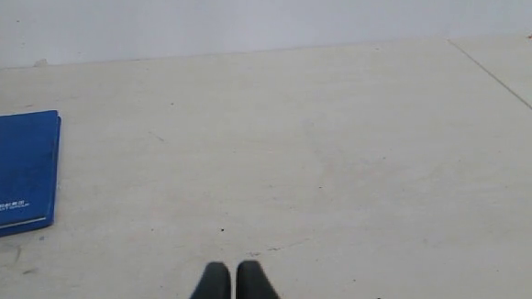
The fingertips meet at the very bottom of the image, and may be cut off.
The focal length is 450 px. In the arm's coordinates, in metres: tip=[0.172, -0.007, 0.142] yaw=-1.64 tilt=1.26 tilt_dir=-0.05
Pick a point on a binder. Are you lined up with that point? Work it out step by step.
Binder: pixel (0, 177)
Going straight down, the gripper lands: below the image
Error right in the image ≈ -0.220 m
Error up in the image ≈ 0.246 m
Image right, in the arm's axes = (cos(yaw), sin(yaw)) = (cos(-1.64), sin(-1.64)) = (-0.069, -0.998)
Image up, in the arm's axes = (-sin(yaw), cos(yaw)) = (0.998, -0.069)
Move = error right · image right + error up · image up = -0.220 · (-0.069, -0.998) + 0.246 · (0.998, -0.069) = (0.261, 0.203) m
New position = tip + move = (0.172, -0.007) + (0.261, 0.203) = (0.433, 0.196) m
Distance to move = √(0.261² + 0.203²) = 0.331 m
Lined up (within 0.02 m)? 0.331 ≥ 0.02, so no
